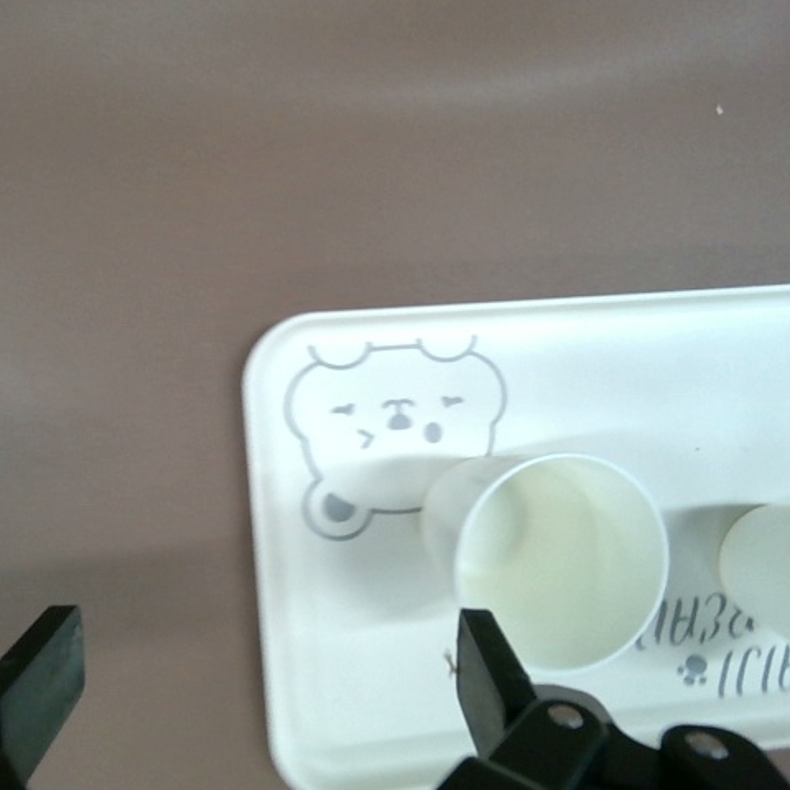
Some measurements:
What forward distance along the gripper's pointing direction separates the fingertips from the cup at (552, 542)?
136 mm.
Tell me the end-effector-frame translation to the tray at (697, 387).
Right by 198 mm, up by 57 mm, forward by 149 mm.
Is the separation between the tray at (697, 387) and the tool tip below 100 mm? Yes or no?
No.
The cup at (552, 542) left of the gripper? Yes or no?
No.
